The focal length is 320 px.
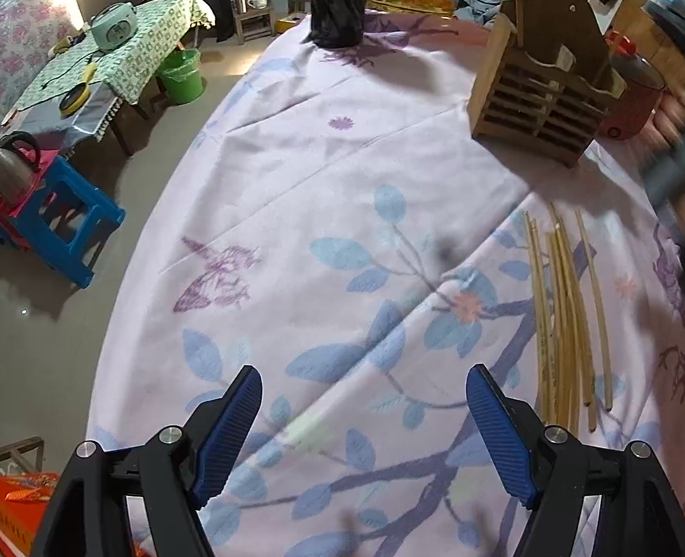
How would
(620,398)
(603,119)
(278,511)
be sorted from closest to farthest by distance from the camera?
(278,511) → (620,398) → (603,119)

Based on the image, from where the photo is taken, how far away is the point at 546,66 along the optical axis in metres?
0.207

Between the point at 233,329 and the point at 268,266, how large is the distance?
5.5cm

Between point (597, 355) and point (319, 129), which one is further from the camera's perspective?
point (319, 129)

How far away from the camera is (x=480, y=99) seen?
27.9cm

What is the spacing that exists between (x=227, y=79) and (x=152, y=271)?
1.774 meters

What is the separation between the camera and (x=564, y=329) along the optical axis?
227 millimetres

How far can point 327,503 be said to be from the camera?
0.177 meters

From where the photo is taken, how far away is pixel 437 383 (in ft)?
0.696

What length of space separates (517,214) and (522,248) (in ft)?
0.126

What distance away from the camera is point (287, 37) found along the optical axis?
392 mm

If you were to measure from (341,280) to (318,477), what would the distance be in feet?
0.467

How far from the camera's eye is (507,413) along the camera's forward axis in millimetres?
80

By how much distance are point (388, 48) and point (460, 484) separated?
1.712ft

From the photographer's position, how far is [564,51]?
19.9 centimetres

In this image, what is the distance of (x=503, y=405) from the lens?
0.083 m

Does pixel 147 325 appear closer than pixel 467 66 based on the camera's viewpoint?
Yes

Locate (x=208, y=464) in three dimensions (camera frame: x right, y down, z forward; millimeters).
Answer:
(-35, 46, 66)

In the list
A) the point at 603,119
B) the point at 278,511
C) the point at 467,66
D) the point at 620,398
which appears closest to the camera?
the point at 278,511

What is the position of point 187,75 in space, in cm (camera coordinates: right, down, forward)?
(-81.2, -103.3, 127.6)

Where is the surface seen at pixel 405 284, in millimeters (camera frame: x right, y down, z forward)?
(48, 5, 241)

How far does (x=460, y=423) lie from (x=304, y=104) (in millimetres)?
342

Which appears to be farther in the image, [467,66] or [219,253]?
[467,66]
